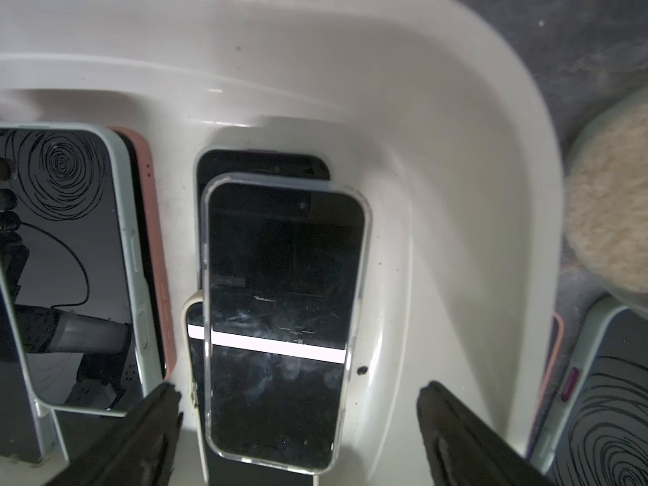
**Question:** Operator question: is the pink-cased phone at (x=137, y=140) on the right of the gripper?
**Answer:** no

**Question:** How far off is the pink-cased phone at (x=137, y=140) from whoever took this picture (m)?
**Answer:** approximately 0.146m

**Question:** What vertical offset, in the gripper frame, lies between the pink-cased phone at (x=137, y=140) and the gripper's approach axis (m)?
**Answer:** up: 0.067m

